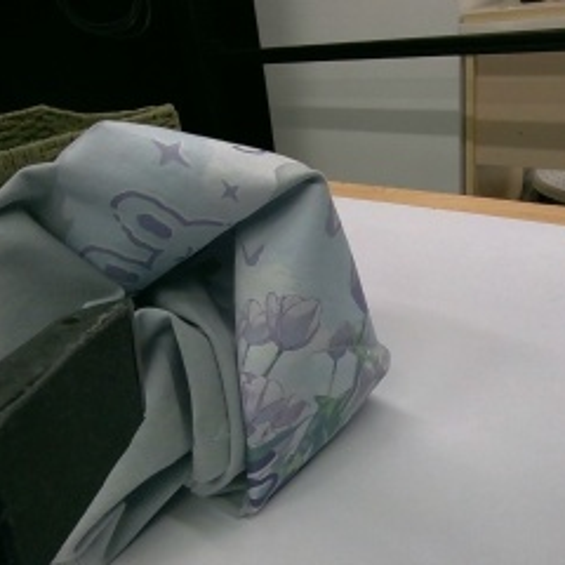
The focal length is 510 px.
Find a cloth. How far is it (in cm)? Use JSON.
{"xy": [182, 220], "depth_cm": 19.6}
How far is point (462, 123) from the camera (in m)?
1.57
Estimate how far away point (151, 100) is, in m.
1.60
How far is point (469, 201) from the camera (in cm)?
56.5
